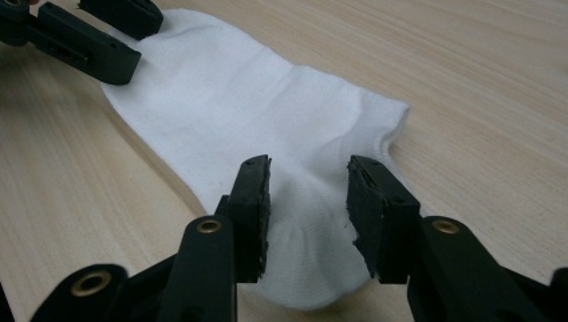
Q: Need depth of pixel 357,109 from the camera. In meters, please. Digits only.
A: 0.114
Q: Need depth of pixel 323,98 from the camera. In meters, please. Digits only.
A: 0.122
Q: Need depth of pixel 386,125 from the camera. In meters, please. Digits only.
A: 0.104
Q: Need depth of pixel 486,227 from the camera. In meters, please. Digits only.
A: 0.107
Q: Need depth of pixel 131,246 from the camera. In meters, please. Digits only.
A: 0.119
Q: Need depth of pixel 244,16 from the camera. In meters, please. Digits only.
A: 0.186
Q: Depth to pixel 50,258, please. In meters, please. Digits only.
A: 0.120
